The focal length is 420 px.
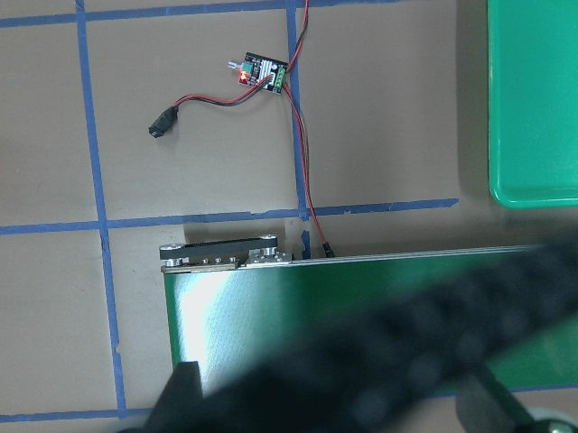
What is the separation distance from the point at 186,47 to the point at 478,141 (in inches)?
14.07

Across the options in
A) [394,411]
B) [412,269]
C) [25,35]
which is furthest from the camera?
[25,35]

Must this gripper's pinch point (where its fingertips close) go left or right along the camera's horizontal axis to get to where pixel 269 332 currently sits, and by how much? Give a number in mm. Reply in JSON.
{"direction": "left", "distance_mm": 36}

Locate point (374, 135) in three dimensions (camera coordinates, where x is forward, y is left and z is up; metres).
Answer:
(0.493, -0.097, 0.097)

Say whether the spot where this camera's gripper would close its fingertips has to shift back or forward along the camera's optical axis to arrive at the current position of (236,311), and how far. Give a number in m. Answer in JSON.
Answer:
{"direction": "forward", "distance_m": 0.279}

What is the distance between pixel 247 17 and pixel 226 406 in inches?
17.21

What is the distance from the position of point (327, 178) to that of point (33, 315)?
396 mm

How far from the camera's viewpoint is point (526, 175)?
0.496 m

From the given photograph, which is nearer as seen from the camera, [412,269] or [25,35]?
[412,269]

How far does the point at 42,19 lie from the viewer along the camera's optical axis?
47.9 cm

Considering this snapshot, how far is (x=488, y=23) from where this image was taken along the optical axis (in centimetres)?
46.8

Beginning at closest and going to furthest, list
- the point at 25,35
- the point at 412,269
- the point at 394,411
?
the point at 394,411 → the point at 412,269 → the point at 25,35

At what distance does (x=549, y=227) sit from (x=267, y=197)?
0.341 m

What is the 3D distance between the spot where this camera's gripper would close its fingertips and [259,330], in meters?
0.291

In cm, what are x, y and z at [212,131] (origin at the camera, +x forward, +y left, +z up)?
(49.2, 9.2, 10.2)

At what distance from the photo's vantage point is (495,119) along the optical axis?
470 millimetres

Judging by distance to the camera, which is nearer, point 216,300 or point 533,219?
point 216,300

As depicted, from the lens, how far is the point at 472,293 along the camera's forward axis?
237 millimetres

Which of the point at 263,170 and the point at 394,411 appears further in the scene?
the point at 263,170

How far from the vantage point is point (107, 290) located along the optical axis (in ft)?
1.673

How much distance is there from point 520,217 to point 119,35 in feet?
1.698

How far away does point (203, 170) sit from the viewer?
49.6cm

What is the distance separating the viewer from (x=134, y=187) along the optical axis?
498 millimetres

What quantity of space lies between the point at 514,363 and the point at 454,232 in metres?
0.156

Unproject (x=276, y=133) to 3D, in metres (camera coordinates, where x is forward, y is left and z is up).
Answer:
(0.492, 0.017, 0.100)

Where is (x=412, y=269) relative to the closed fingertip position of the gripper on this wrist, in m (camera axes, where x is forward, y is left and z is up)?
(0.274, -0.113, 0.004)

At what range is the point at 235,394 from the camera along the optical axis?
173 mm
